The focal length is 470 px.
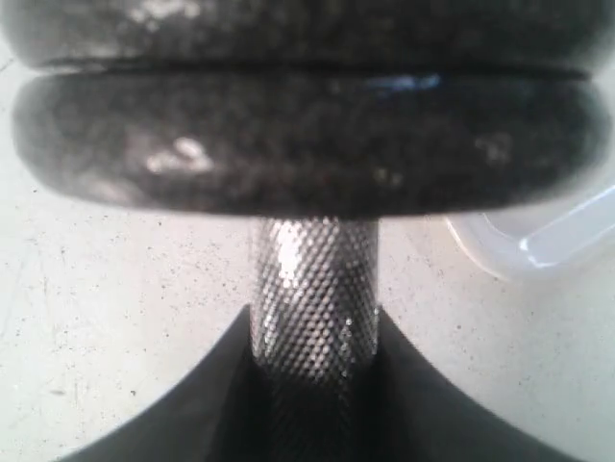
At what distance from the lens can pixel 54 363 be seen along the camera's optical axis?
17.0cm

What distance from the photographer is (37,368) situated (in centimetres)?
16.9

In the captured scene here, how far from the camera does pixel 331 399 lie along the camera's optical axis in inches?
3.22

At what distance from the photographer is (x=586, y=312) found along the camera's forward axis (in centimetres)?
19.4

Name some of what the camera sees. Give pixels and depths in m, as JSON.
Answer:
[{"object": "knurled bar", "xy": [314, 279], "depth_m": 0.079}]

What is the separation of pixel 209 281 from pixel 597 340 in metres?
0.156

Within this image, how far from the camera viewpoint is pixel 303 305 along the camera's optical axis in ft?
0.263

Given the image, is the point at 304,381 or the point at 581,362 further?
the point at 581,362

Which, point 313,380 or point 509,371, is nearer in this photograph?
point 313,380

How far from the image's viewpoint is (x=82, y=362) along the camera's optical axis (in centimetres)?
17.1

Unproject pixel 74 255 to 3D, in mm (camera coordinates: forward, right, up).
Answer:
(178, -86, -17)

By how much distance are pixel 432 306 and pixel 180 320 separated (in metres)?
0.098

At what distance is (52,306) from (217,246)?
0.062m

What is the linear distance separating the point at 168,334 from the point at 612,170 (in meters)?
0.197

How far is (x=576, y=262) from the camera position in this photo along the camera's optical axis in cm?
19.8

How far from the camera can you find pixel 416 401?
0.071 metres

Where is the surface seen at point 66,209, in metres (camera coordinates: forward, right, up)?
(0.181, -0.091, 0.000)
